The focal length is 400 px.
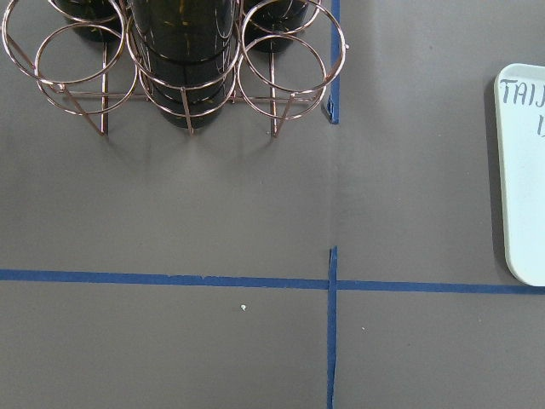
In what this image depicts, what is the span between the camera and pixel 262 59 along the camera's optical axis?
441mm

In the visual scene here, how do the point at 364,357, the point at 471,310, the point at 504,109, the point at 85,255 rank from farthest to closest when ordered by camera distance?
the point at 504,109 > the point at 471,310 > the point at 364,357 > the point at 85,255

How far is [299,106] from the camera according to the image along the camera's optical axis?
1.444 ft

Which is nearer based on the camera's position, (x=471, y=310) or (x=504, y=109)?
(x=471, y=310)

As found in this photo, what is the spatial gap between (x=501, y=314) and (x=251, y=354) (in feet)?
0.926

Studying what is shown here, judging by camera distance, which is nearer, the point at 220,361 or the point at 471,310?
the point at 220,361

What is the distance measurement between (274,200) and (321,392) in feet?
0.657

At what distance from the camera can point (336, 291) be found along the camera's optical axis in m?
0.417

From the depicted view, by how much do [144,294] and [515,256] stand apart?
0.411m

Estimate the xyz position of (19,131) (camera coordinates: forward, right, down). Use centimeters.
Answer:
(38.8, -24.9, -7.4)

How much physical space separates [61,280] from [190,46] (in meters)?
0.250

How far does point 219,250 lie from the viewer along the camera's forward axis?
40.3 cm

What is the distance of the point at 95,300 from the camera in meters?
0.377

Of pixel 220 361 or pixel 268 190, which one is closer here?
pixel 220 361

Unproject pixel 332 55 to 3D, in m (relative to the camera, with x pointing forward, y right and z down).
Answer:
(0.456, 0.069, -0.174)

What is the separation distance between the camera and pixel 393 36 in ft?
1.550

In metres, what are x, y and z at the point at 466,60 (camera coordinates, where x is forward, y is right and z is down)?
(0.484, 0.237, -0.179)

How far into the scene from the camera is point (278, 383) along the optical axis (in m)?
0.393

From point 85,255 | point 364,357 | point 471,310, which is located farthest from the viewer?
point 471,310

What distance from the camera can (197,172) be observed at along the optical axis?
411mm

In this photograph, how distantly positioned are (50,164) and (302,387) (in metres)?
0.333

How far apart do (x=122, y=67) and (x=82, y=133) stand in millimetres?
81

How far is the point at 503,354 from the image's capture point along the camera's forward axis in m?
0.436
